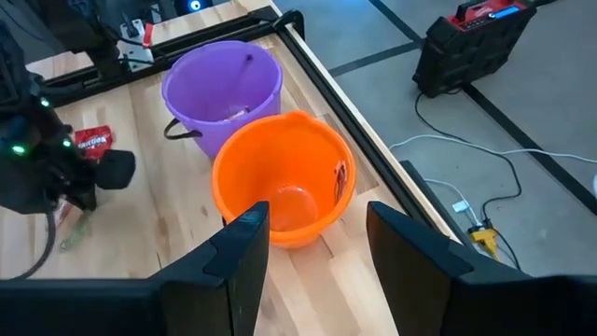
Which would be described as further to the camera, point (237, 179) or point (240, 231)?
point (237, 179)

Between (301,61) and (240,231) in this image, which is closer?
(240,231)

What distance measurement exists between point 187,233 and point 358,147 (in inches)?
12.16

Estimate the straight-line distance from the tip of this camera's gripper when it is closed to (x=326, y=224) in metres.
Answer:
0.209

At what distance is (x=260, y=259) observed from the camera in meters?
0.088

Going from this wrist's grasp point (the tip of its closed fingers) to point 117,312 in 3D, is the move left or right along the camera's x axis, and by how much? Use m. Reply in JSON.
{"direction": "left", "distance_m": 0.032}

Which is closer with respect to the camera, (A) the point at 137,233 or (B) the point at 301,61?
(A) the point at 137,233

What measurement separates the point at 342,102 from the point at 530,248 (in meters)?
1.177

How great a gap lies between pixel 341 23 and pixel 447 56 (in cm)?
91.1

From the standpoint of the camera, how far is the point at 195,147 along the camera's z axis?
21.48 inches

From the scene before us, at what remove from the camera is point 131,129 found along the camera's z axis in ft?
1.908

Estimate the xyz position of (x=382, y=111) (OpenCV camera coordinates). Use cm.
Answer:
(46.9, -29.7, 165.3)

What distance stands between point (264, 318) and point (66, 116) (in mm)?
566

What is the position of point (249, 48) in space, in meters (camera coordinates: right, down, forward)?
(-0.076, -0.190, 0.488)

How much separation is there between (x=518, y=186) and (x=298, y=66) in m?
1.275

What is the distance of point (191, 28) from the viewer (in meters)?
0.741

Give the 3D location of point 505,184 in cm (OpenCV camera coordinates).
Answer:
(95.2, 8.4, 137.4)

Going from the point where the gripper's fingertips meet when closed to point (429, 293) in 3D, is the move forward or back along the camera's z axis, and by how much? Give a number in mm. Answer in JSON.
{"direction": "back", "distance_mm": 41}

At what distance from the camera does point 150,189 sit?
0.505m

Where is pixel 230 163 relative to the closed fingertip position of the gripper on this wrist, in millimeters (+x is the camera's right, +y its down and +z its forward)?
(-93, -21, 271)

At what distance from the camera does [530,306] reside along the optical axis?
43 mm

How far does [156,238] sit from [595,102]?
2173 millimetres

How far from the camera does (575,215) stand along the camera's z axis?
1.277 m

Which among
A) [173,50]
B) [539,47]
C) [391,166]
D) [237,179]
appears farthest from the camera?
[539,47]

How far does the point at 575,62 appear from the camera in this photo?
1.763 metres

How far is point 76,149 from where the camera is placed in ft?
1.352

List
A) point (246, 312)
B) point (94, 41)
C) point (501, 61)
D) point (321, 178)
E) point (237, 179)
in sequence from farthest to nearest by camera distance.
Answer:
point (501, 61)
point (94, 41)
point (321, 178)
point (237, 179)
point (246, 312)
